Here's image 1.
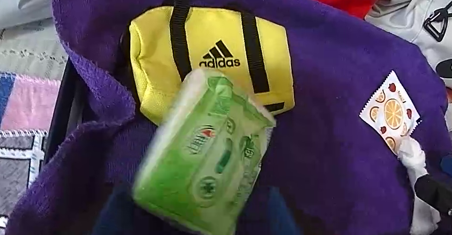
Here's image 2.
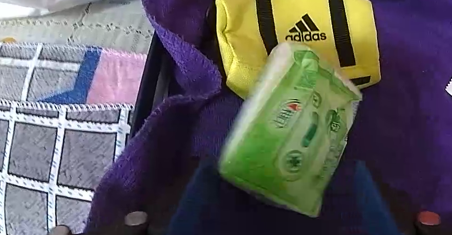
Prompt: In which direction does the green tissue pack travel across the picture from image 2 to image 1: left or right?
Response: left

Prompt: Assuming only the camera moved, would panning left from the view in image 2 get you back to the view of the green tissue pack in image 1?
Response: no

